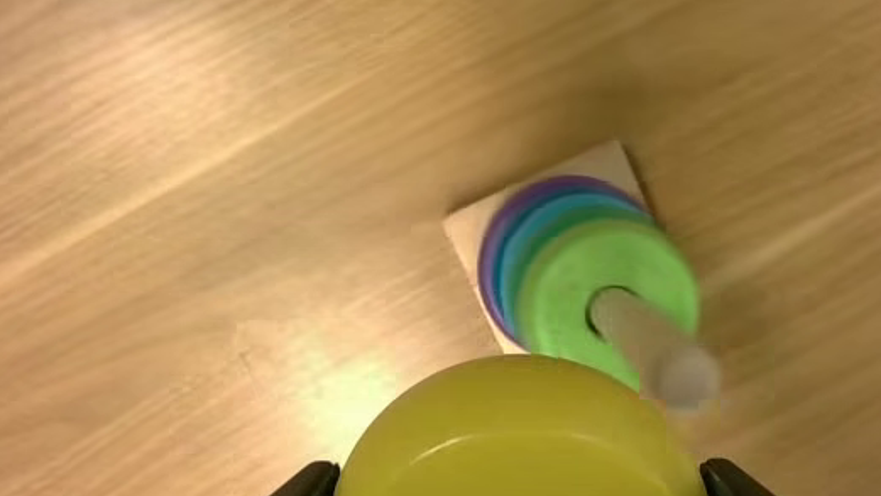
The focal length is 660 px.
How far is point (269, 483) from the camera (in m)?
0.32
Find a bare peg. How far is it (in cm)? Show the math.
Pixel: (648, 341)
Edges: (631, 366), (678, 327)
Span in the image = √((678 − 631)² + (366 − 327)²) = 61 px
Actual span ≈ 1.3 cm
Distance from the camera = focal length × actual span / span in the image = 660 × 1.3 / 61 = 14.1 cm
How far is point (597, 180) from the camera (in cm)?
27.2
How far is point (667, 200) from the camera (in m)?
0.31
